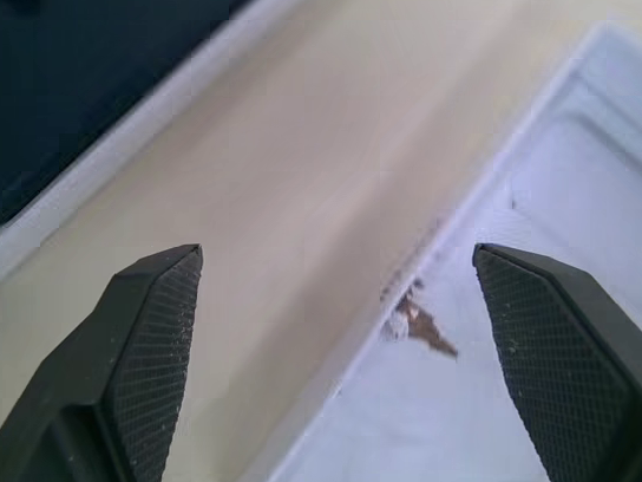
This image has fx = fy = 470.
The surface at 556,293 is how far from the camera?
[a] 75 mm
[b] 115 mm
a

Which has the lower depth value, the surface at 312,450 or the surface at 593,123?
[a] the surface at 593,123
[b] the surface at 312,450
b

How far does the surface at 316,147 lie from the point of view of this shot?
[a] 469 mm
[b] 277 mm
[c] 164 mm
c

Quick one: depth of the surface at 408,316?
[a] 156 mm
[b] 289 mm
a

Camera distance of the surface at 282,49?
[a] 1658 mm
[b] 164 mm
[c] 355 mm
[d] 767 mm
b

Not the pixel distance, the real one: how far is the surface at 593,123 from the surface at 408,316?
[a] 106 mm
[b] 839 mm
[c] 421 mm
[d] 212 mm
a

